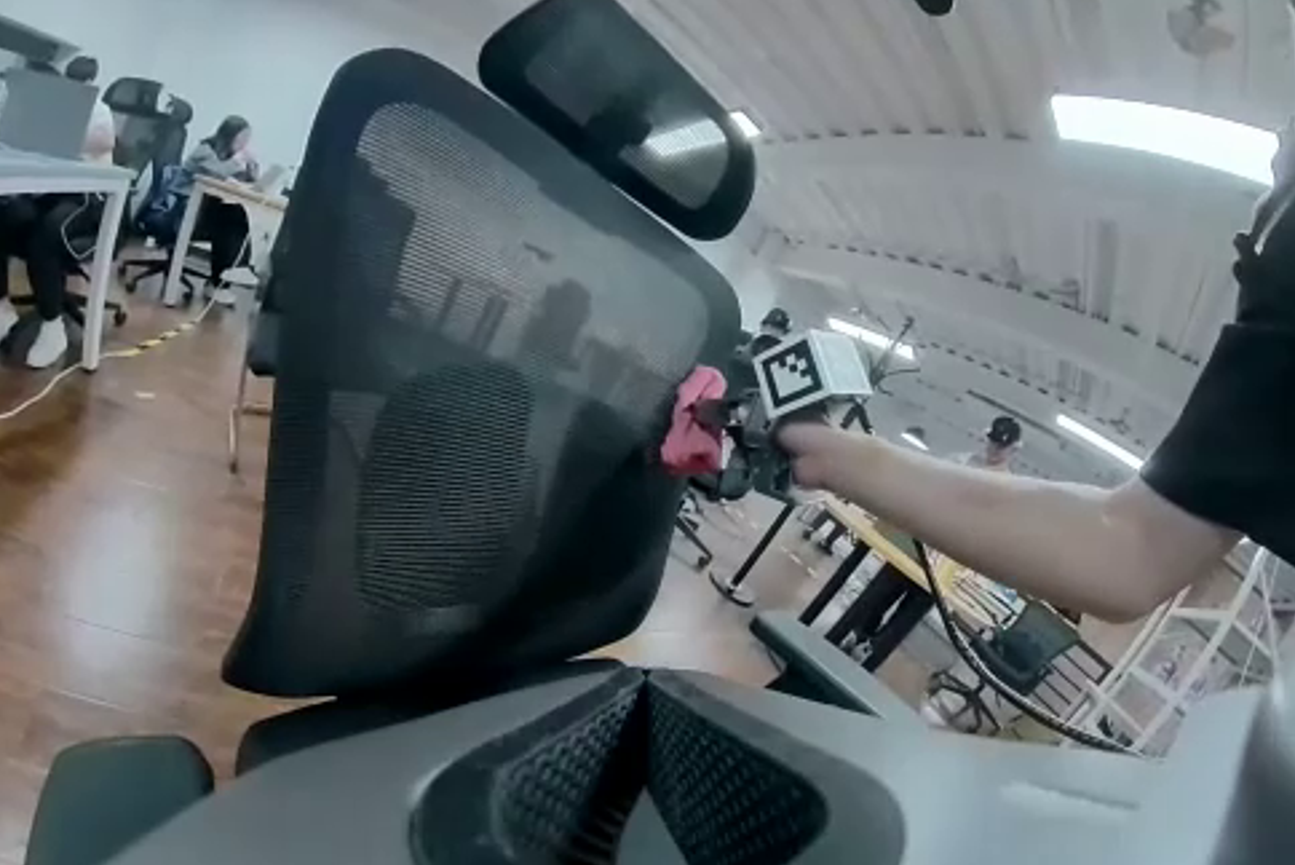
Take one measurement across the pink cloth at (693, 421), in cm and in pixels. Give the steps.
Actual span ≈ 12.5 cm
Edges: (691, 473), (696, 369)
Span in the image = √((696 - 691)² + (473 - 369)²) = 104 px
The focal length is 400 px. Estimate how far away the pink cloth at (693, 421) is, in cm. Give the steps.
Depth = focal length × actual span / span in the image = 400 × 12.5 / 104 = 48.1 cm
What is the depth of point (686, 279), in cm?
43.8
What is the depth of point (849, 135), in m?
2.031
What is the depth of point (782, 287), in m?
4.539
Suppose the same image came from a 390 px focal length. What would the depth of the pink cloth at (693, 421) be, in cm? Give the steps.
Depth = focal length × actual span / span in the image = 390 × 12.5 / 104 = 46.9 cm
